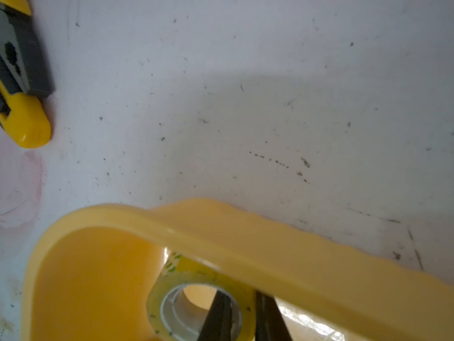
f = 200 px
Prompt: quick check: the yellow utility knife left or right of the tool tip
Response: I'd say left.

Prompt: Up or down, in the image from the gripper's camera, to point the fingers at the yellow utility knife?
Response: Direction: up.

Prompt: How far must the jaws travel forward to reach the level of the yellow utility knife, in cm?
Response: The yellow utility knife is 9.1 cm ahead.

